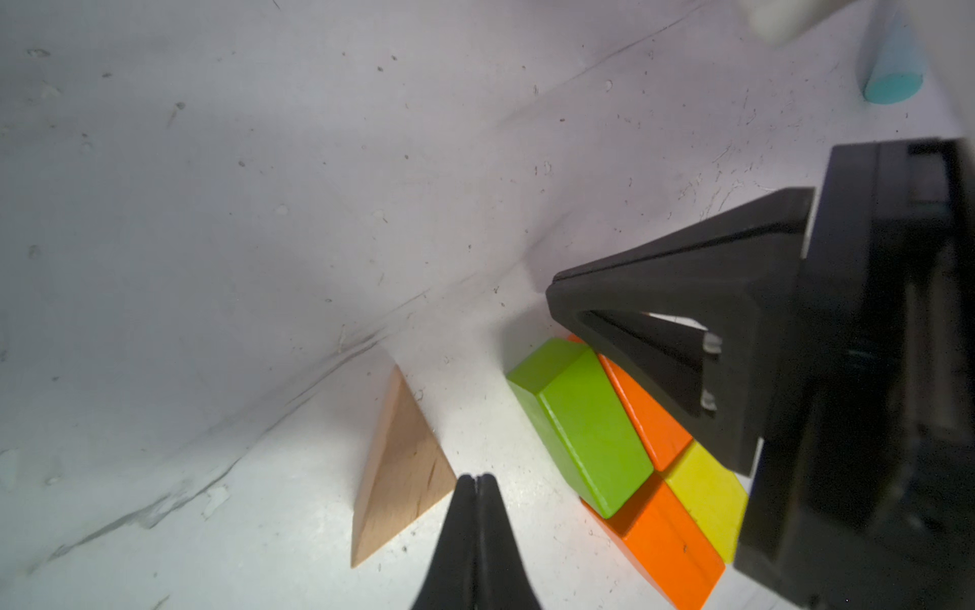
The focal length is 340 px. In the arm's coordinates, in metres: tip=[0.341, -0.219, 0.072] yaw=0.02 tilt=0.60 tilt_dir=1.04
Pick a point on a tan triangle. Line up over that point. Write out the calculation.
Tan triangle: at (402, 463)
Going straight down, the gripper lands at: (437, 433)
Gap right in the picture ≈ -0.018 m
Gap up in the picture ≈ 0.001 m
Picture right, in the arm's axes = (cos(yaw), sin(yaw)) = (cos(0.02), sin(0.02)) = (1.000, 0.020)
Picture up, in the arm's axes = (-sin(yaw), cos(yaw)) = (-0.020, 1.000)
Move = gap right × picture right + gap up × picture up = -0.018 × (1.000, 0.020) + 0.001 × (-0.020, 1.000) = (-0.018, 0.001) m
New position = tip + move = (0.341, -0.219) + (-0.018, 0.001) = (0.323, -0.218) m
Distance to move = √((-0.018)² + 0.001²) = 0.018 m
Lined up to begin with (within 0.02 m)? 0.018 < 0.02, so yes
